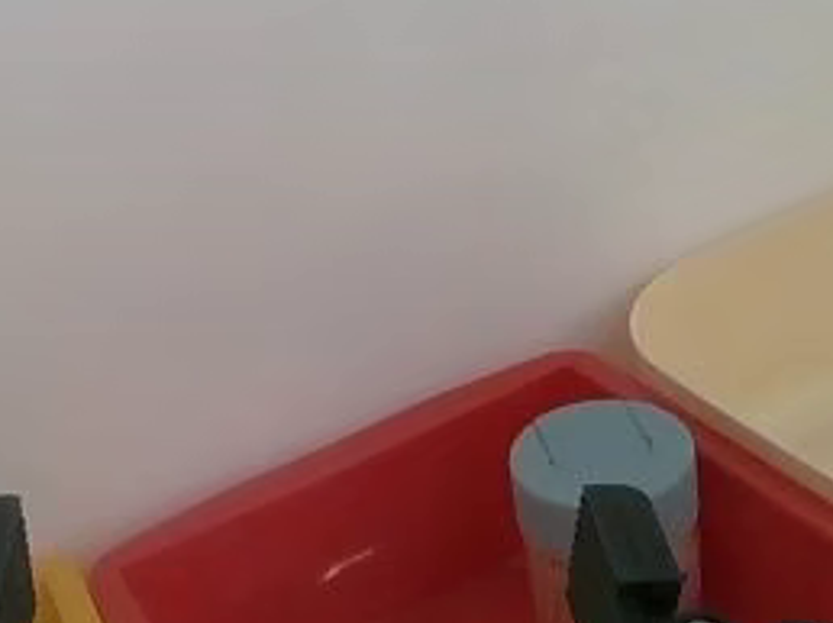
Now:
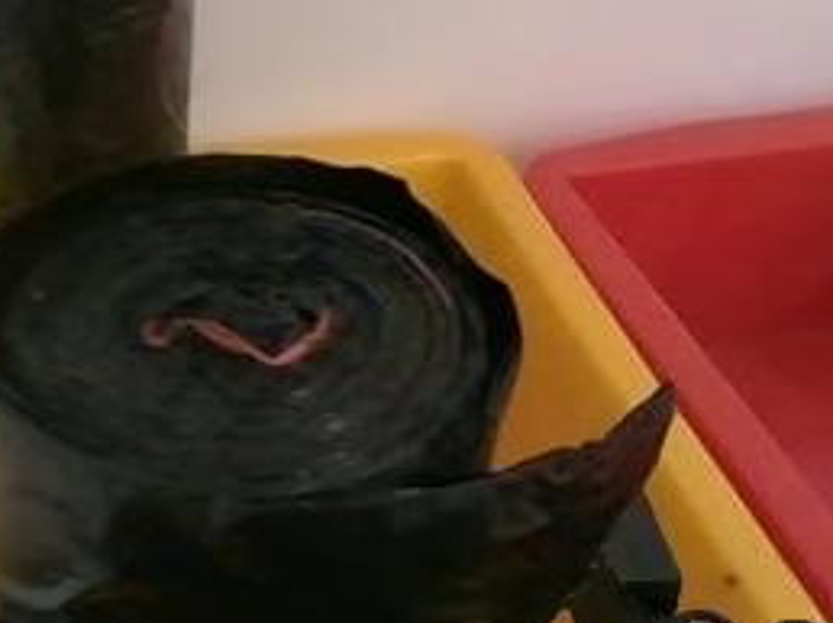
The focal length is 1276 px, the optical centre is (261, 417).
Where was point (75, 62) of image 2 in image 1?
out of view
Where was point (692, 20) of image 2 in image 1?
[192, 422]
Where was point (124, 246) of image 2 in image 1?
out of view
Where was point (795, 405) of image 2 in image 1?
out of view
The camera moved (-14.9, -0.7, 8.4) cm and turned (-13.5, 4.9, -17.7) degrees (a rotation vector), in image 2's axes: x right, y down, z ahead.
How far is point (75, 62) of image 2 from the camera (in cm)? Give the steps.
Match in image 1: out of view, so can't triangulate
Depth by eye ~ 21.4 cm
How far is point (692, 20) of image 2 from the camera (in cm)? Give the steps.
Match in image 1: (192, 422)
Lens distortion: small
Without the rotation = (192, 422) rotated by (13.5, -4.9, 17.7) degrees = (129, 80)
Shift in x = 129 - 692 = -563 px
Pixels from centre = 129 - 261 = -132 px
Depth = (focal length * move right - pixels from centre * move ahead) / shift = (1276 * (-14.9) - (-132) * 8.4) / (-563) = (-19012.4 - (-1108.8)) / (-563) = -17903.6 / (-563) = 31.8 cm
